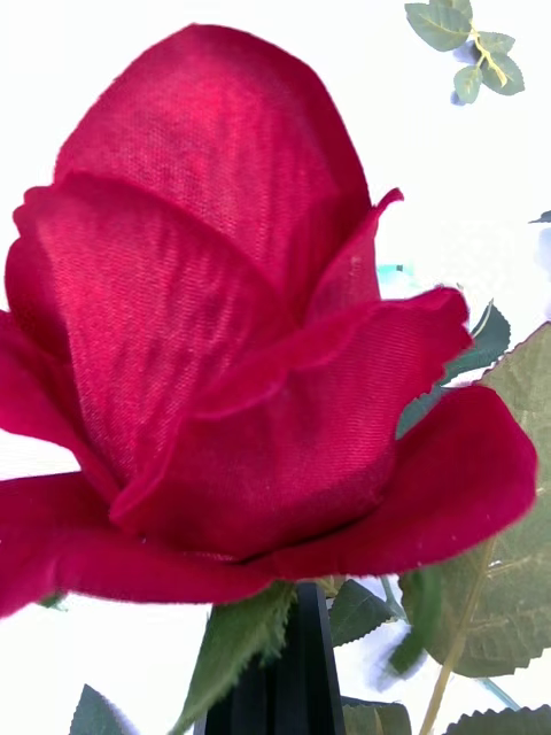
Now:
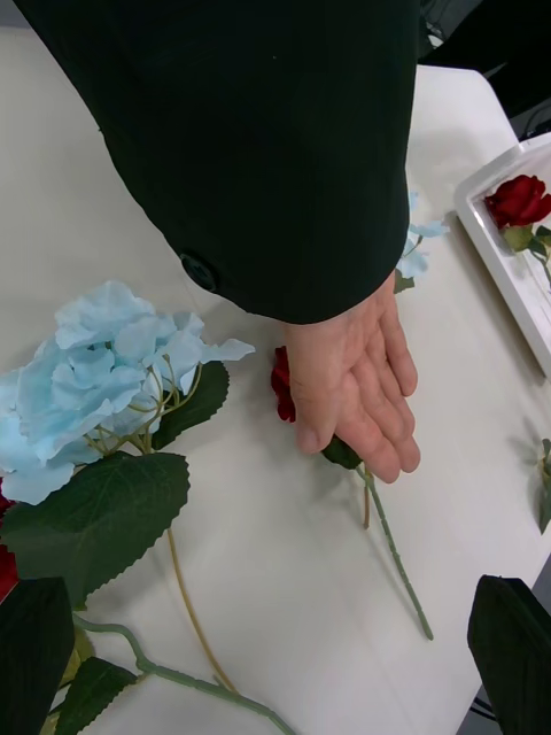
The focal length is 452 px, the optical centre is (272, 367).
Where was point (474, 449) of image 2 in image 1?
out of view
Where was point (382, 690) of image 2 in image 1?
out of view
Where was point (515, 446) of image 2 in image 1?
out of view
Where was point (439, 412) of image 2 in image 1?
out of view
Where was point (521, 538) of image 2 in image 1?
out of view
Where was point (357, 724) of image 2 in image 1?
out of view
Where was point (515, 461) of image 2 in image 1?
out of view
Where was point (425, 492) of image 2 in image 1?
out of view
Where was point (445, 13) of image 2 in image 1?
out of view
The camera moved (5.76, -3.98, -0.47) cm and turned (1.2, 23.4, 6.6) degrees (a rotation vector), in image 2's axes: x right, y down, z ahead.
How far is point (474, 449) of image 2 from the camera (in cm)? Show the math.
Same point in image 1: out of view, so can't triangulate
Estimated depth ≈ 54.7 cm
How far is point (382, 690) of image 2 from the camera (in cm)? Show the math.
Same point in image 1: out of view, so can't triangulate
Estimated depth ≈ 38.2 cm
